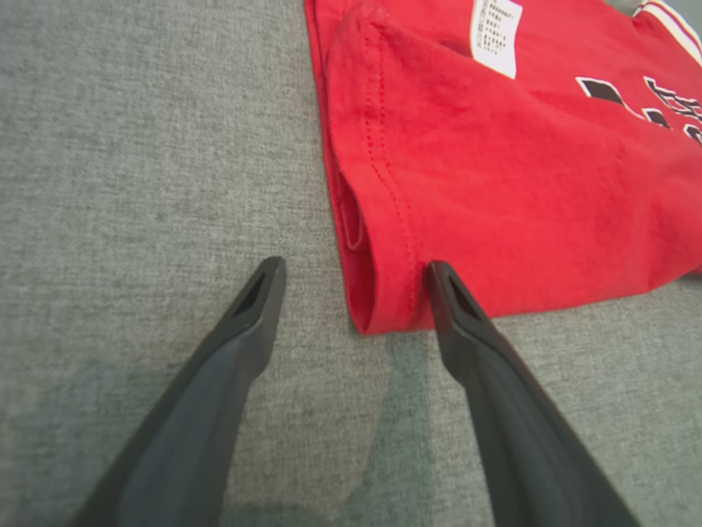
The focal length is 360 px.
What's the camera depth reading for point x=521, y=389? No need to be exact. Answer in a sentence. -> It's 7 cm away.
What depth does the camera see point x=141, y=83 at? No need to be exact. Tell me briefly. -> 9 cm or so.
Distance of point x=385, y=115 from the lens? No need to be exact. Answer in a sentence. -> Its depth is about 12 cm.
